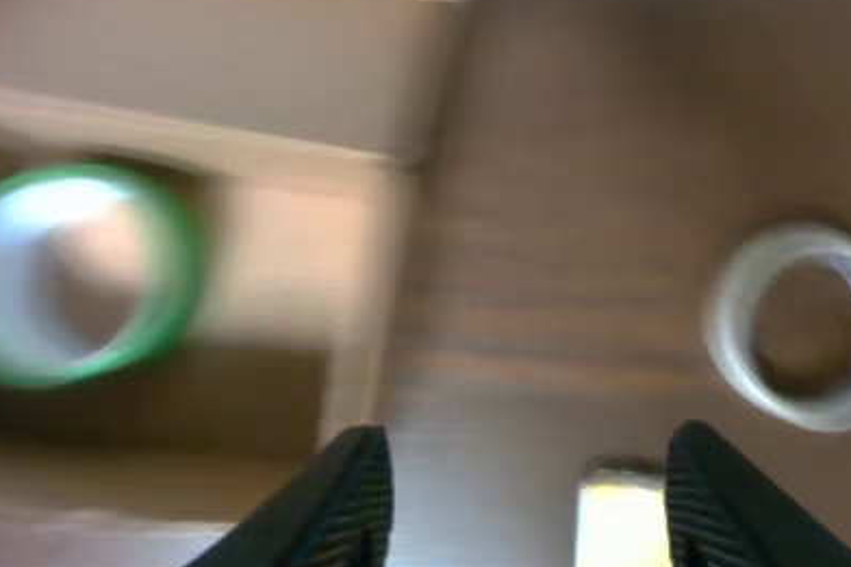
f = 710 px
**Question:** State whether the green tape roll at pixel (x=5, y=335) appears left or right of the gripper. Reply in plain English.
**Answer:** Relative to the end effector, the green tape roll at pixel (x=5, y=335) falls on the left.

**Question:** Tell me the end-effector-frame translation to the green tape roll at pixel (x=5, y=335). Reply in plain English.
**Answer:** Measured from the fingertips in the gripper's frame, the green tape roll at pixel (x=5, y=335) lies 221 millimetres to the left, 96 millimetres down and 172 millimetres forward.

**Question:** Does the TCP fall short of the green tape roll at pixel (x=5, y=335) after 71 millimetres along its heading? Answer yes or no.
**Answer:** Yes

